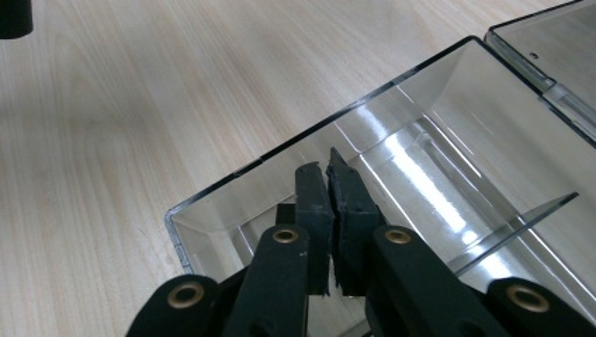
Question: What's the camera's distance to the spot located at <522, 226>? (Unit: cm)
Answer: 12.2

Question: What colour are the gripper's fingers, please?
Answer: Black

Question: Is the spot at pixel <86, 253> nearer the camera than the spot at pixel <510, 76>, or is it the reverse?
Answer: spot at pixel <510, 76>

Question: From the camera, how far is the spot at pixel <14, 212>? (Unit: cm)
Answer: 15.4

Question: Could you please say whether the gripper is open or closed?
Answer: The gripper is closed, or very nearly so.

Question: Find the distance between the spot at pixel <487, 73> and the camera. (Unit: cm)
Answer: 10.8

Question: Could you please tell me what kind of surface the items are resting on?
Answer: A light wood-grain surface

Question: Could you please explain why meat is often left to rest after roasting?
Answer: Resting lets the juices settle back through the meat, so it stays moister when carved.

